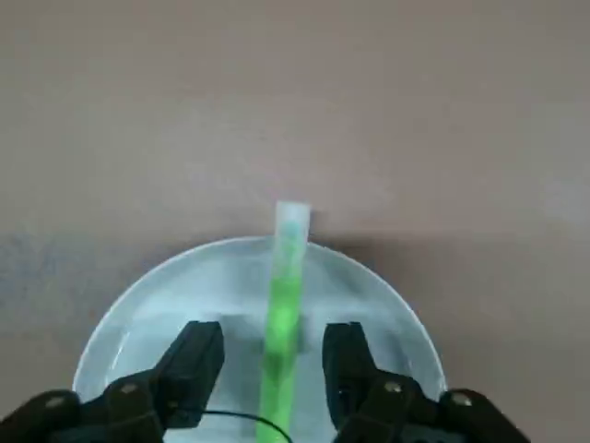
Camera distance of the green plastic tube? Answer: approx. 176 mm
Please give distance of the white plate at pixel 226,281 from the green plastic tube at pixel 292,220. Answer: approx. 49 mm
